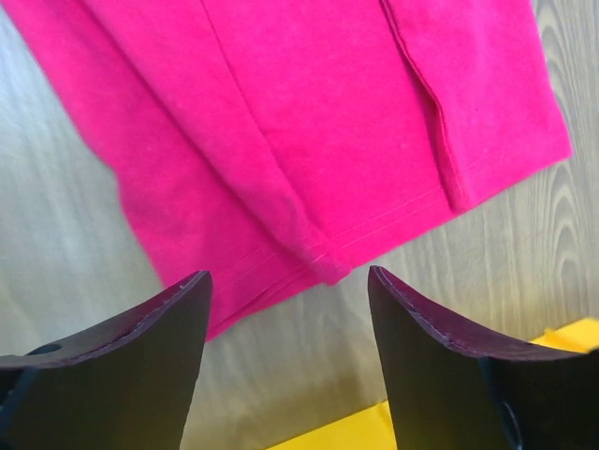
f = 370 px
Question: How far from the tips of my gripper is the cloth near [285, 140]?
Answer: 78 mm

